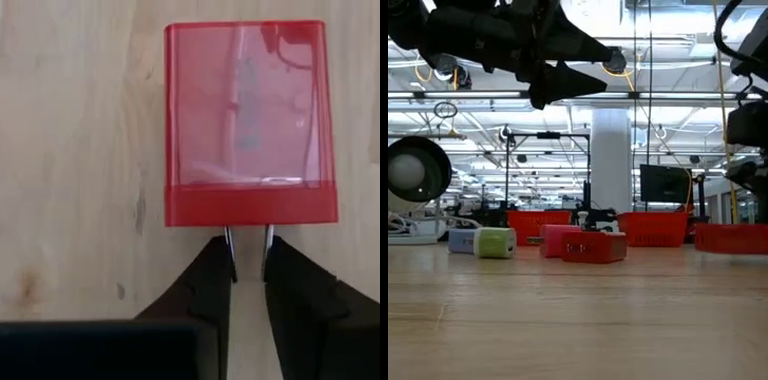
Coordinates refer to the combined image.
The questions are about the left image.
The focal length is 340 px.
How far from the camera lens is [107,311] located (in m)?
0.117

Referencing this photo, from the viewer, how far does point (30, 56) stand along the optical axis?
0.132 meters

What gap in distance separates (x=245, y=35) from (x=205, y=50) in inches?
0.44

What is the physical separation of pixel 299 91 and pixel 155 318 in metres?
0.065

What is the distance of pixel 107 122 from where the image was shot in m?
0.127

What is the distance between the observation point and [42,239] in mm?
121

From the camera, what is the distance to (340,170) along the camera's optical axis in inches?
4.76

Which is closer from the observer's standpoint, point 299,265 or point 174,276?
point 299,265

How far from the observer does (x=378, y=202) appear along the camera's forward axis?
0.118 meters

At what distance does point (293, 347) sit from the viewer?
7.1 centimetres

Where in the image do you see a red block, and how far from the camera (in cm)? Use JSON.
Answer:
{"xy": [249, 121], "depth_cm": 8.7}

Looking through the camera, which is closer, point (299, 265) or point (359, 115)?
point (299, 265)

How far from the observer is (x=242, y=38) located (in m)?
0.088

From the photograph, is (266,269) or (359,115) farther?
(359,115)

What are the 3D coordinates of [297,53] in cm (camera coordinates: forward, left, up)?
(8.8, -2.9, 3.6)

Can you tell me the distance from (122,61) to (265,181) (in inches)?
3.09

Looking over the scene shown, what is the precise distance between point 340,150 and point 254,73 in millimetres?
54

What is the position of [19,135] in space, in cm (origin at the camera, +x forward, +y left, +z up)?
(12.7, 6.2, 2.0)
